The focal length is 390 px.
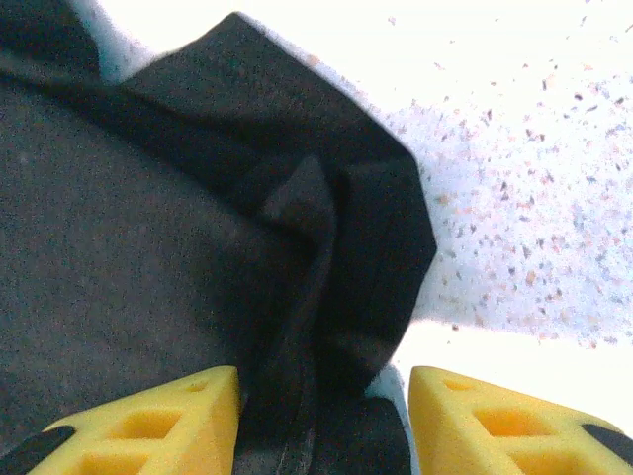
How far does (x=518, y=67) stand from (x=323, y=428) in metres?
0.117

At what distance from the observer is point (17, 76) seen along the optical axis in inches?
4.07

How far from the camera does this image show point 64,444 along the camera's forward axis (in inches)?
2.31

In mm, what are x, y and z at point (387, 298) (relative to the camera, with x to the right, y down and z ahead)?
(21, 17, 118)

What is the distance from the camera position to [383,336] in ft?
0.398

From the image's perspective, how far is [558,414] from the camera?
0.065 metres

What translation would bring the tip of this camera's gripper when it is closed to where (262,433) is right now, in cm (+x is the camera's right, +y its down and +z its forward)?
(-1.5, 1.3, 0.2)

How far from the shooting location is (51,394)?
108mm

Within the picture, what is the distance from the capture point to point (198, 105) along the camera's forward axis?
0.119 meters

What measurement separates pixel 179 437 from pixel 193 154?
0.082 metres

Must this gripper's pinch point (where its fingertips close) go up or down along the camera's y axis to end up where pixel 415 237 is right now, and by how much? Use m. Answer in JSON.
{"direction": "up", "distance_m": 0.036}

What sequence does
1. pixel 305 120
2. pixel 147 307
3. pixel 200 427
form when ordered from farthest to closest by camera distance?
1. pixel 305 120
2. pixel 147 307
3. pixel 200 427

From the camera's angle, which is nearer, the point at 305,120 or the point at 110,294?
the point at 110,294

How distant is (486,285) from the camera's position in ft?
0.395

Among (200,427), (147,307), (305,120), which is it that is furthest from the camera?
(305,120)

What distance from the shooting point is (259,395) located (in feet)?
0.314

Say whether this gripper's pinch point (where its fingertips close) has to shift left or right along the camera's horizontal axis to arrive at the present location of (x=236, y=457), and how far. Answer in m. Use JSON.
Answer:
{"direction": "left", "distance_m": 0.021}

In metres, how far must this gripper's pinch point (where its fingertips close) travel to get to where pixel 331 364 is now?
0.028

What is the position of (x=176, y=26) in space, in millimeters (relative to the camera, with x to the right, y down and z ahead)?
(-50, -76, 135)

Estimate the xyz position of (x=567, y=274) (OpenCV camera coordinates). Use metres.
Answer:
(0.075, 0.010, 0.115)

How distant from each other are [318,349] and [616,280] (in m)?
0.090

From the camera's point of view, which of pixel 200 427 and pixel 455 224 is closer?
pixel 200 427

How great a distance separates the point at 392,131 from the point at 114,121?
0.083 meters

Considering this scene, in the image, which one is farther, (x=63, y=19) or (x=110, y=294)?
(x=63, y=19)

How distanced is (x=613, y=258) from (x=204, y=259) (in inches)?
4.61

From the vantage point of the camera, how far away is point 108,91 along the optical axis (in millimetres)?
112
